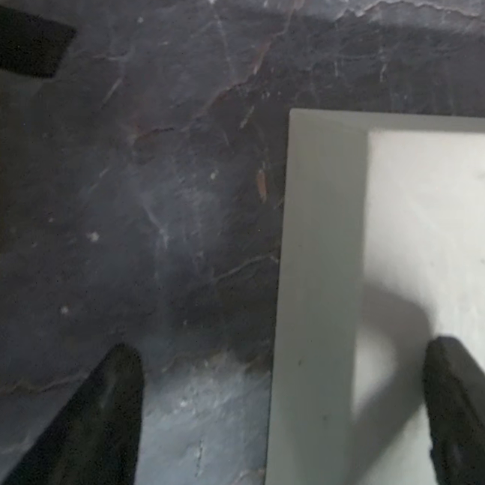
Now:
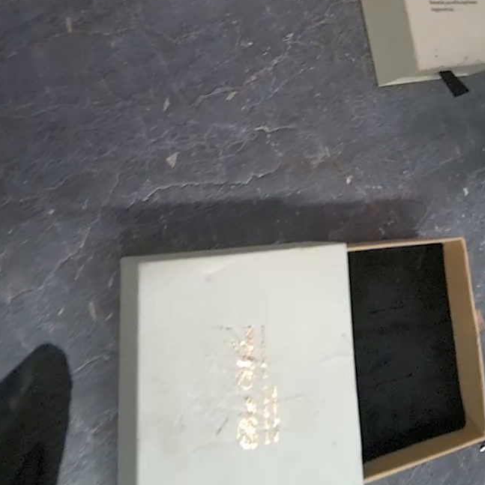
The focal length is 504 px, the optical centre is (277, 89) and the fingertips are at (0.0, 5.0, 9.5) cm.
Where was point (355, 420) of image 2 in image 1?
out of view
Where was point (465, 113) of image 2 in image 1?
out of view
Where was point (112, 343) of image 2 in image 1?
[280, 241]
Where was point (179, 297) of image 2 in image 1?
[432, 197]
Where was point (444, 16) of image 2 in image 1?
out of view
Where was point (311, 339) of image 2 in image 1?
out of view
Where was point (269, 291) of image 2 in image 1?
out of view
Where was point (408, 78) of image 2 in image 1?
out of view
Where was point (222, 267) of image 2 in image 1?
out of view
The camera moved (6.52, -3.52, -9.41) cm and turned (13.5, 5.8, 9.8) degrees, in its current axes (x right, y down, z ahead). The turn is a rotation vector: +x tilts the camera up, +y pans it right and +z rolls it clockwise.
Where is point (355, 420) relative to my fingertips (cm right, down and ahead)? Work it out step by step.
Same point in image 1: out of view, so can't triangulate
Depth by eye ≈ 20.9 cm
Right of the camera ≈ 3.2 cm
Down from the camera ≈ 12.9 cm
Offset = (right, down, depth) − fingertips = (3.2, 12.9, 20.9) − (0.0, 5.0, 9.5) = (3.2, 7.9, 11.4) cm
Between the fingers? no
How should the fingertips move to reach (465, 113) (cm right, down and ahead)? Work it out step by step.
Same point in image 1: out of view, so can't triangulate
Depth by eye ≈ 32.7 cm
Right of the camera = (x − centre x) × depth / focal length = (465 − 277) × 32.7 / 504 = 12.2 cm
Down from the camera = (y − centre y) × depth / focal length = (113 − 89) × 32.7 / 504 = 1.6 cm
Offset = (right, down, depth) − fingertips = (12.2, 1.6, 32.7) − (0.0, 5.0, 9.5) = (12.2, -3.4, 23.2) cm
Between the fingers? no
